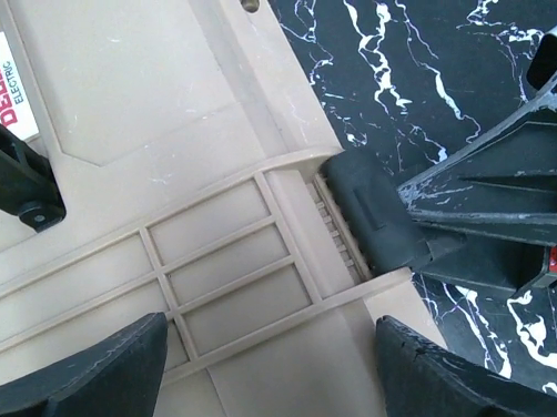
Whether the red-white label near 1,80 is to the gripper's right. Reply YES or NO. NO
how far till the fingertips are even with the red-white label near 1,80 Roughly 4.6 in ahead of the tips.
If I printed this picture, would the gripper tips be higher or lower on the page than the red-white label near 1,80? In the picture, the gripper tips appear lower than the red-white label near 1,80.
